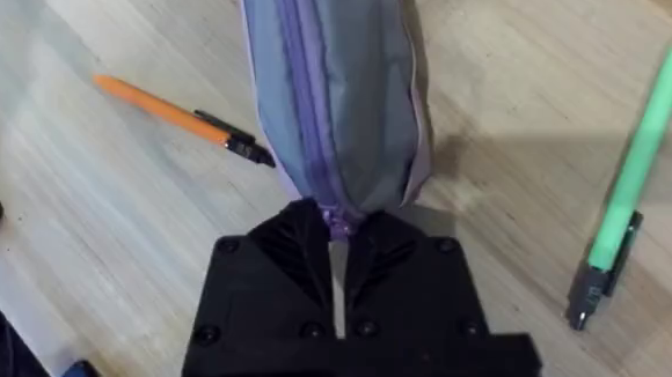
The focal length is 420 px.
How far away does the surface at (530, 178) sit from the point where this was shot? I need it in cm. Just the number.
22.0
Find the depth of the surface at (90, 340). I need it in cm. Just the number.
32.2
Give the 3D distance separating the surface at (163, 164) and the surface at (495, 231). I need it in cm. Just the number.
21.4
